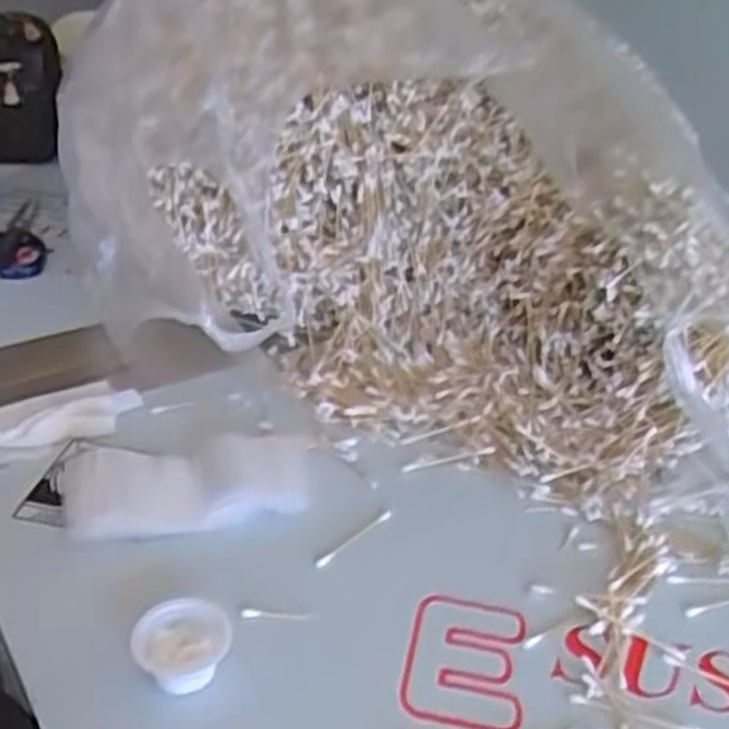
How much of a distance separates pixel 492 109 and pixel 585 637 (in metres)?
0.492

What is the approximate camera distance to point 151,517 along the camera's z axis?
63.8 cm

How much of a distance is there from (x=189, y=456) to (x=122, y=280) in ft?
0.601

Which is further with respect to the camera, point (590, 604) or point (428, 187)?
point (428, 187)

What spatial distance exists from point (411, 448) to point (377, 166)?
0.248 meters

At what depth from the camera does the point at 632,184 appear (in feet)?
2.316

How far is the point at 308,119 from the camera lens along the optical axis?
0.790 metres

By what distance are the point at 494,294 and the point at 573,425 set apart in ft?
0.522

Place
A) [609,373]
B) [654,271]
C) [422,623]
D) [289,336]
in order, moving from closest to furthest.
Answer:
[422,623]
[654,271]
[609,373]
[289,336]

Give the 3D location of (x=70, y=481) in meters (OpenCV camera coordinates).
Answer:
(-0.208, 0.082, 0.665)

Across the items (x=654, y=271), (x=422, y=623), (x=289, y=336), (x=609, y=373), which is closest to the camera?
(x=422, y=623)

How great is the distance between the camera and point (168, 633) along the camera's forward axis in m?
0.541

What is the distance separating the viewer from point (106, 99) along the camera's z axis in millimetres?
830

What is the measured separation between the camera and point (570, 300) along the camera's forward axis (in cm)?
78.5

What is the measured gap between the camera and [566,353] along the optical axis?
77.2cm

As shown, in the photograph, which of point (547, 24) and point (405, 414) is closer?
point (405, 414)

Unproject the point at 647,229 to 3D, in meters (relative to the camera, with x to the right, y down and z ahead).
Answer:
(0.207, -0.099, 0.673)

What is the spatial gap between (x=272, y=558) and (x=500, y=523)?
0.160 metres

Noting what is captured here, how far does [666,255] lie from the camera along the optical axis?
662 mm

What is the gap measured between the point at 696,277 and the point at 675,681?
275mm

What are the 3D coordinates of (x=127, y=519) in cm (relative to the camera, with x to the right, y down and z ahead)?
(-15.6, 10.2, 62.0)

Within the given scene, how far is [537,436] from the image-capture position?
2.356ft
